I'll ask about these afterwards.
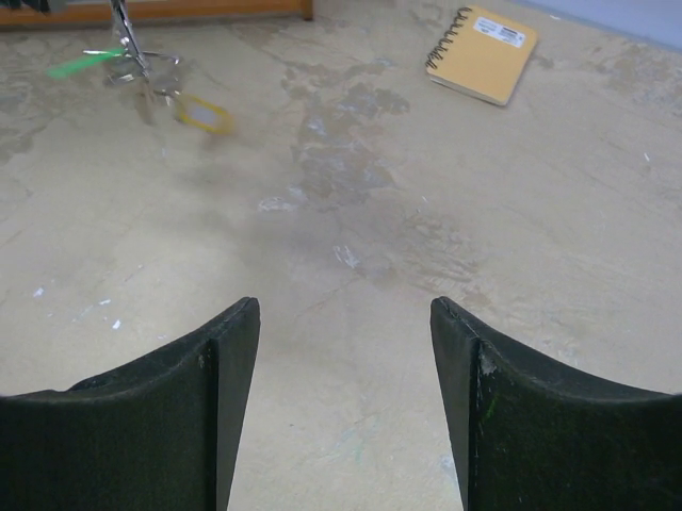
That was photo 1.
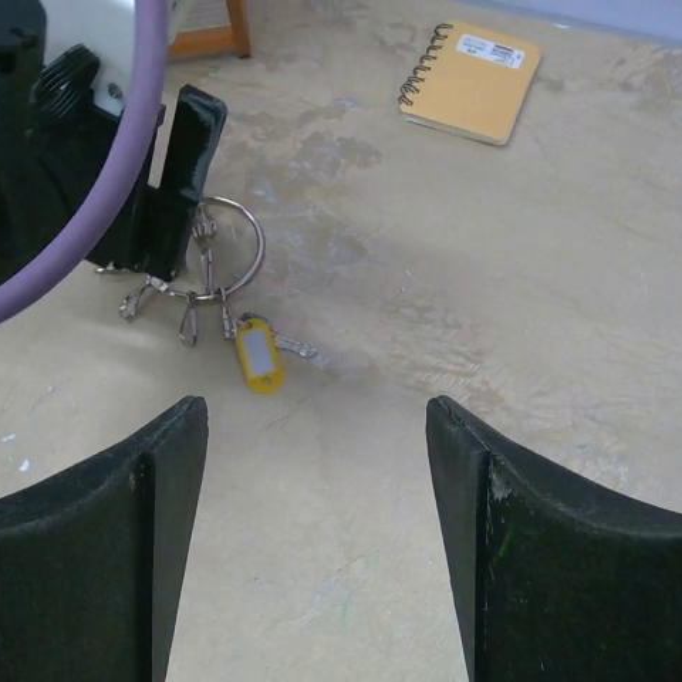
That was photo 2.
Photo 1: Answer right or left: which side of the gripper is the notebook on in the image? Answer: Right.
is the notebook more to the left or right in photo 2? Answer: Right.
